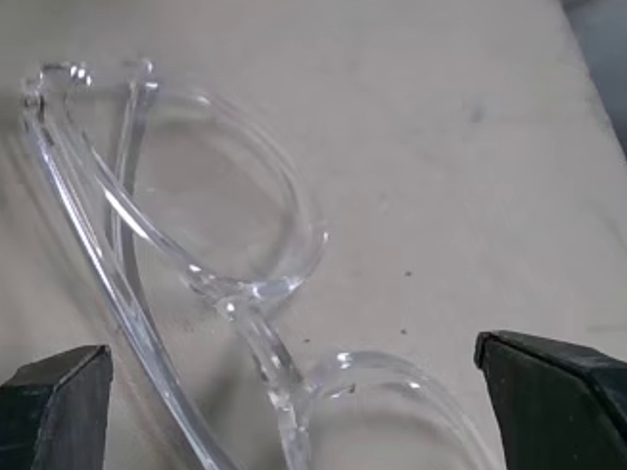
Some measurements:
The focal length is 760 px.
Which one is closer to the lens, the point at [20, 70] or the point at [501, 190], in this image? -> the point at [20, 70]
